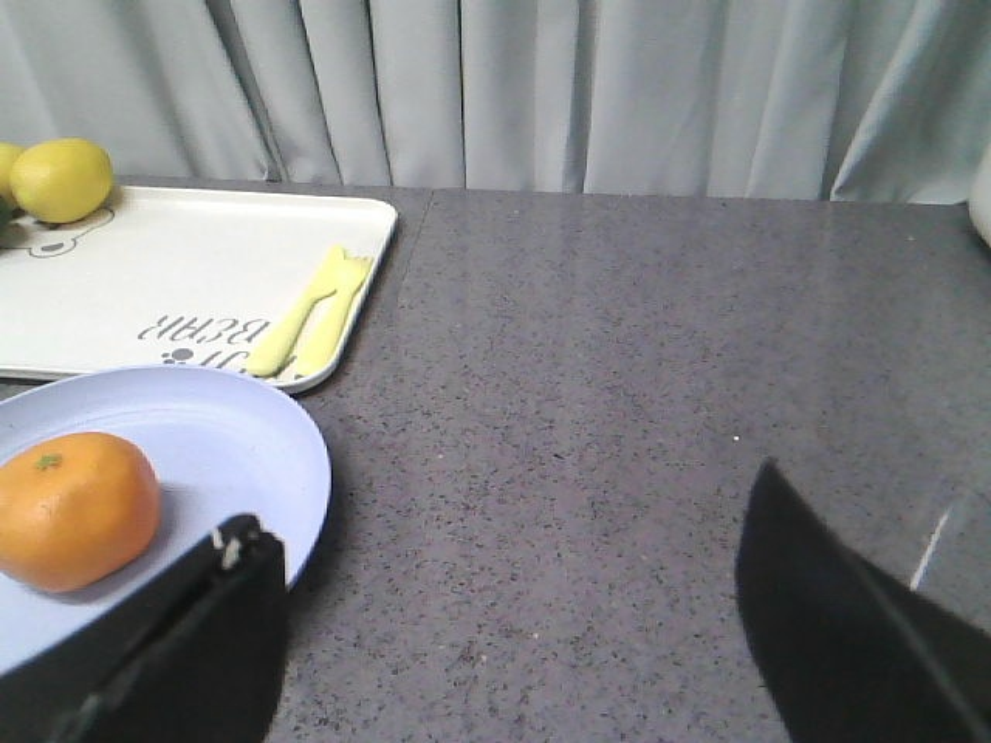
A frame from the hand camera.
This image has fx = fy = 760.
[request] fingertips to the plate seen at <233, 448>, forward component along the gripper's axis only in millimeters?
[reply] 287 mm
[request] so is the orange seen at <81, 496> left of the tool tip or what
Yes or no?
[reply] Yes
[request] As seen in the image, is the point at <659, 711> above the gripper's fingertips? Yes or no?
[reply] No
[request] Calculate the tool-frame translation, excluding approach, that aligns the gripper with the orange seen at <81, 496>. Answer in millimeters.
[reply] Left by 183 mm and down by 105 mm
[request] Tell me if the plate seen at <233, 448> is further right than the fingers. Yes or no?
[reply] No
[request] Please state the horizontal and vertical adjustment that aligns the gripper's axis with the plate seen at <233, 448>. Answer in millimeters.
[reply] Left by 151 mm and down by 131 mm
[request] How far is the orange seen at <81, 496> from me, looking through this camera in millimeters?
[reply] 335 mm
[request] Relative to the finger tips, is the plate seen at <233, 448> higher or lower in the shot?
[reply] Higher
